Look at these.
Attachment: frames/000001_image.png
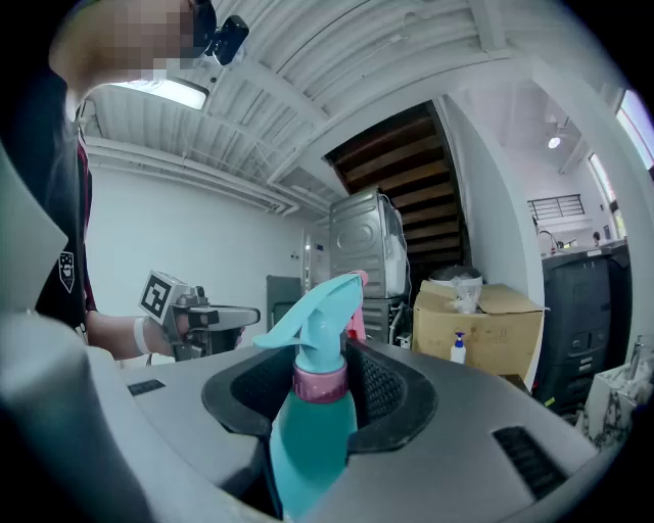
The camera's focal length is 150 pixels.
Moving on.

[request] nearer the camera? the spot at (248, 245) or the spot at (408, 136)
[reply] spot at (408, 136)
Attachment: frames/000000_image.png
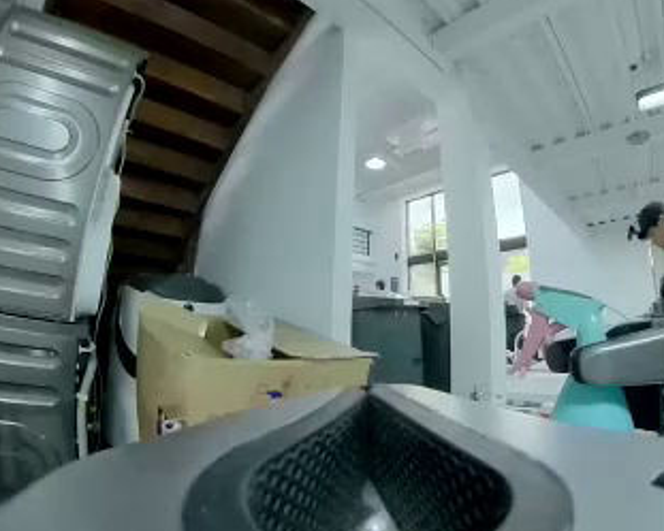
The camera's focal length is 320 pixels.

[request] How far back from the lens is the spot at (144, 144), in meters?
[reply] 1.80
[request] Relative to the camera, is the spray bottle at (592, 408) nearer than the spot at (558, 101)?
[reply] Yes
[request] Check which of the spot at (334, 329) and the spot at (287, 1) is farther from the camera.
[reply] spot at (287, 1)
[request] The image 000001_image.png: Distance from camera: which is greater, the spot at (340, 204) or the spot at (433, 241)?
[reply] spot at (433, 241)
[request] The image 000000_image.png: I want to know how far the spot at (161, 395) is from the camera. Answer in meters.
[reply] 0.71
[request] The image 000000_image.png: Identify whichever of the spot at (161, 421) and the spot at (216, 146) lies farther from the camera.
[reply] spot at (216, 146)
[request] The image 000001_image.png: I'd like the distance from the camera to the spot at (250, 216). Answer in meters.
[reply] 2.26
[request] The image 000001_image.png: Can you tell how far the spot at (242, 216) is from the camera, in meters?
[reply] 2.15
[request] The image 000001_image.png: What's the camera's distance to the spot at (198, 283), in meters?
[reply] 1.62
